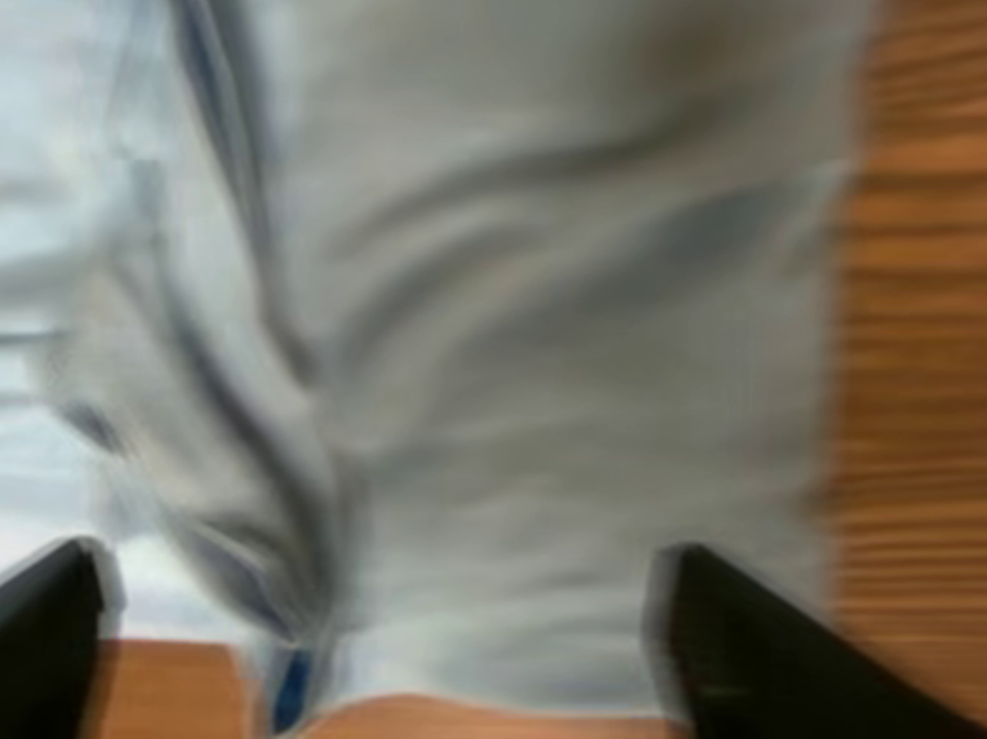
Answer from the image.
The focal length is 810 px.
For the fingers to line up with the cloth at pixel (443, 360), the hand should shift 0.013 m right.
The forward distance from the fingertips along the approach axis to the cloth at pixel (443, 360) is 0.079 m.
